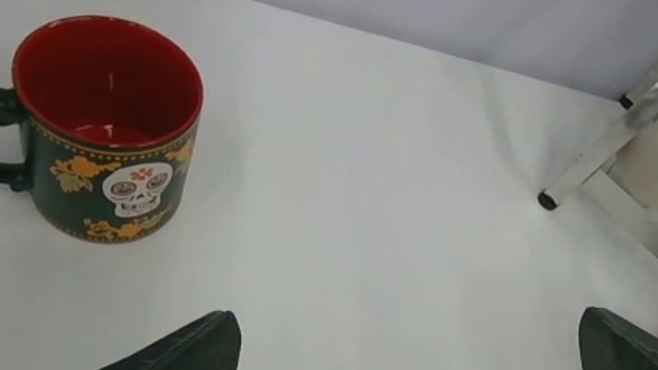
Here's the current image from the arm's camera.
**Question:** Under 10 centimetres from my fingertips to the handle at 7,112?
[1] No
[2] Yes
**Answer:** [1] No

